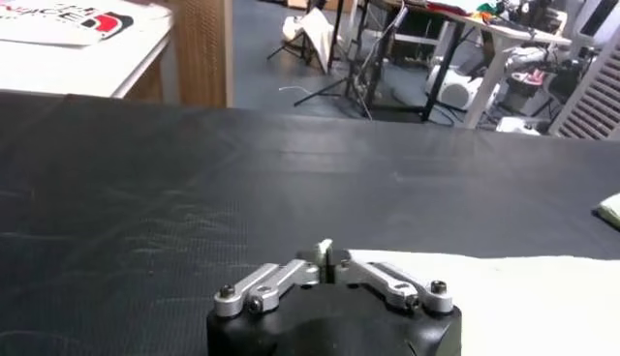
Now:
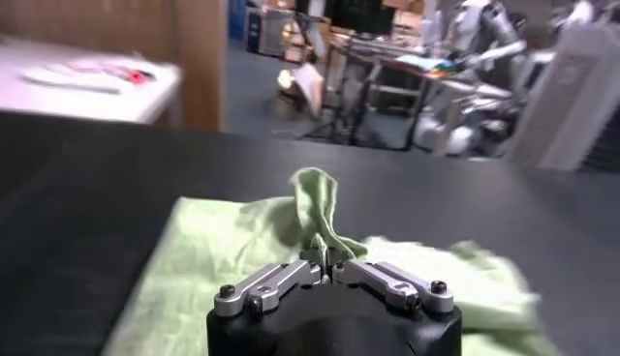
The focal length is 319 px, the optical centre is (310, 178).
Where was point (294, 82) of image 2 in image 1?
[299, 31]
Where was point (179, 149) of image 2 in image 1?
[176, 145]
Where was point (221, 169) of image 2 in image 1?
[251, 184]
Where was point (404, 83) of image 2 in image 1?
[425, 30]
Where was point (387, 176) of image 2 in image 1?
[505, 178]
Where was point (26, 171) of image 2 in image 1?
out of view
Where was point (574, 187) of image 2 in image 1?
out of view
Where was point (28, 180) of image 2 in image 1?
out of view
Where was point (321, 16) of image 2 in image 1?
out of view
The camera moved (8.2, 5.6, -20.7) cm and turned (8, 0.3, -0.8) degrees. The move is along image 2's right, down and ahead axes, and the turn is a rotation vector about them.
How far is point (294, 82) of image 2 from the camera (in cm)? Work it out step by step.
In image 1: (299, 31)
Lens distortion: small
Without the rotation = (299, 31) rotated by (-8, -0.3, 0.8) degrees = (300, 82)
Parallax in x = 300 - 294 = 6 px, too small to triangulate
Estimated depth ≈ 364.0 cm
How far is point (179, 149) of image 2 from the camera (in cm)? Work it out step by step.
In image 1: (176, 145)
Lens distortion: small
Without the rotation = (176, 145) rotated by (-8, -0.3, 0.8) degrees = (175, 188)
Parallax in y = 188 - 149 = 39 px
Pixels from centre = 188 - 178 = 10 px
Depth = (focal length × move down - pixels from centre × move ahead) / parallax = (319 × 5.6 - 10 × (-20.7)) / 39 = (1786.4 - (-207)) / 39 = 1993.4 / 39 = 51.1 cm
